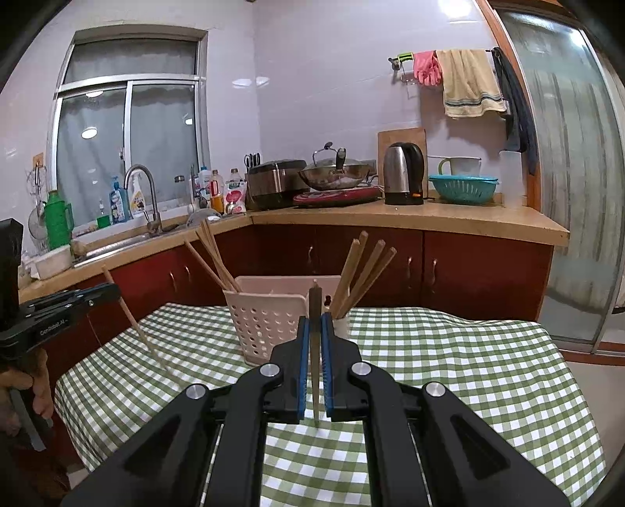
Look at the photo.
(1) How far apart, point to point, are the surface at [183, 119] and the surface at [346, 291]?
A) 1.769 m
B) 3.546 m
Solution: A) 1.769 m
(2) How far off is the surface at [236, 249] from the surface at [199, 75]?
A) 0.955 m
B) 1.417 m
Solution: B) 1.417 m
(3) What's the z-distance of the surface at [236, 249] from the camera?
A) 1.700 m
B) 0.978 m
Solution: B) 0.978 m
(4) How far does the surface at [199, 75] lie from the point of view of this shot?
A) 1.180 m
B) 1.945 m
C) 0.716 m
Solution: A) 1.180 m
